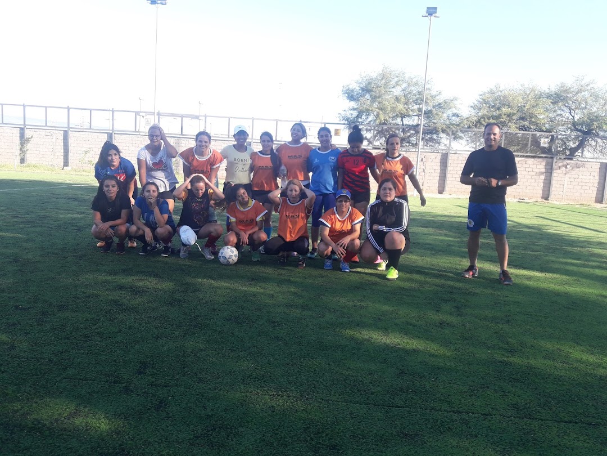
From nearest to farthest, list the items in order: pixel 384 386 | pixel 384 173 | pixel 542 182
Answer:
pixel 384 386
pixel 384 173
pixel 542 182

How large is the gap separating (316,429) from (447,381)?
1053mm

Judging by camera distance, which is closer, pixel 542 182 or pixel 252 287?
pixel 252 287

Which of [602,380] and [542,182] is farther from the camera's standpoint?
[542,182]

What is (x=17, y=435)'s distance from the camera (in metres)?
2.33

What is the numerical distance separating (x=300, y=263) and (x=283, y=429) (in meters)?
3.82

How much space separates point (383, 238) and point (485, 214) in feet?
3.99

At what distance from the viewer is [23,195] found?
12500 millimetres

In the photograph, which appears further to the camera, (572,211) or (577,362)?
(572,211)

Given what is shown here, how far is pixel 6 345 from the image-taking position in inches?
132

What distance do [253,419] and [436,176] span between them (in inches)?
1030

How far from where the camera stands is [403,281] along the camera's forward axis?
5.79 metres

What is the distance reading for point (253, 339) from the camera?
3689 millimetres

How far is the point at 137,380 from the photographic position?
9.62 ft

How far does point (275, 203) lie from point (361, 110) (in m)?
35.2

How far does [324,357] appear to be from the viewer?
342cm

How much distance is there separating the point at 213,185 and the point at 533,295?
13.7 ft

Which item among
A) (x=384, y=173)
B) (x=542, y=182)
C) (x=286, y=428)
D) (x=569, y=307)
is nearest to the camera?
(x=286, y=428)

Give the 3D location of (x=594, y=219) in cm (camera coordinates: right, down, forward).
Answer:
(903, -27, 1562)

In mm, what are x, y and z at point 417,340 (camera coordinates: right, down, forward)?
(869, 856, 3830)

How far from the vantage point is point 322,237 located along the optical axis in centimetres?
609

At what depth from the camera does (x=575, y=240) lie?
10.1m

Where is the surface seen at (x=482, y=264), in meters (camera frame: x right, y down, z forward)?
(2.50, 0.51, 7.03)
